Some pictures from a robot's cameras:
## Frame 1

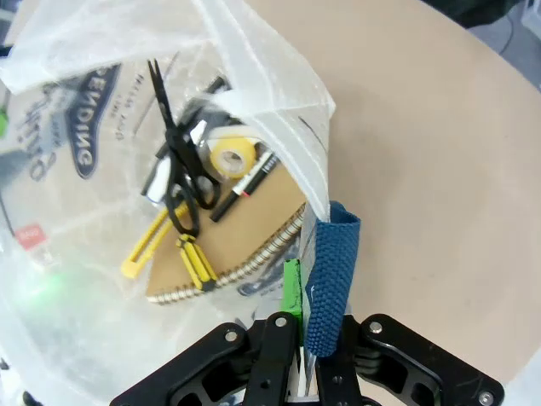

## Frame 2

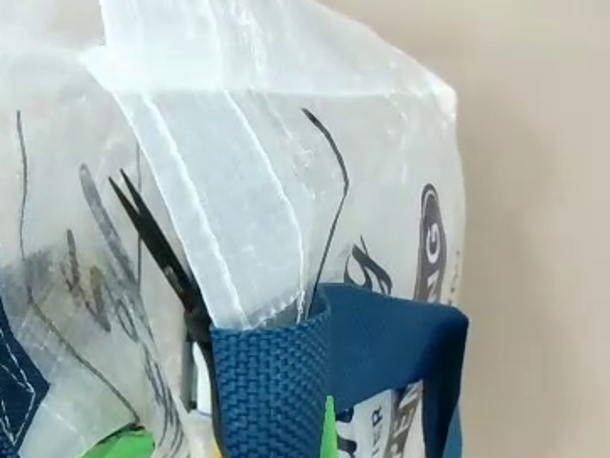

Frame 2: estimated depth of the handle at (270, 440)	8.6 centimeters
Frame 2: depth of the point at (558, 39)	33.9 centimeters
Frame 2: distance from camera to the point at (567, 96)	34.1 centimeters
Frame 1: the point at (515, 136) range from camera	31.0 centimeters
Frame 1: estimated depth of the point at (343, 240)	8.5 centimeters
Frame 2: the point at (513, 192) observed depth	35.4 centimeters
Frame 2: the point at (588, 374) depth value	35.5 centimeters
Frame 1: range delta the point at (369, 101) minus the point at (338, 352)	25.2 centimeters
